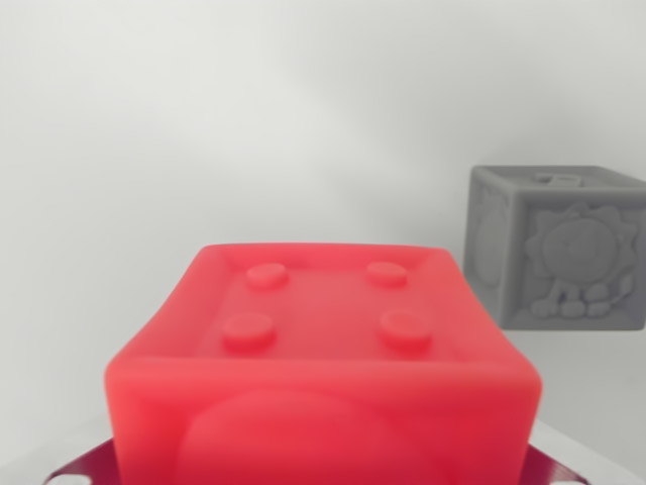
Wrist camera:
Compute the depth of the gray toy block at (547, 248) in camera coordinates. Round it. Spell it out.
Eighteen centimetres.

